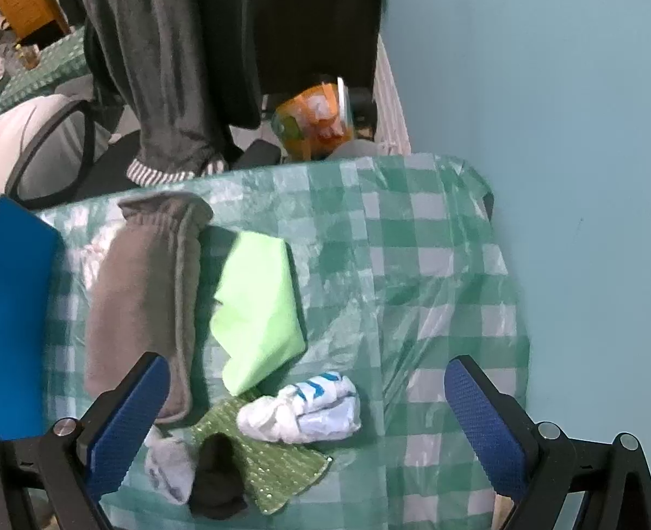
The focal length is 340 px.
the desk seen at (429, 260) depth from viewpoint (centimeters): 30
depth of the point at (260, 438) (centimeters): 23
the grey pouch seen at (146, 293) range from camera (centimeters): 24
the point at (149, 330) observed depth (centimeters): 24
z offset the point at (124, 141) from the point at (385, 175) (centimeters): 32
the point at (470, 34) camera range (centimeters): 31
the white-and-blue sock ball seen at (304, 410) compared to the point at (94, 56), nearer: white-and-blue sock ball seen at (304, 410)
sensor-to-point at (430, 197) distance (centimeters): 32
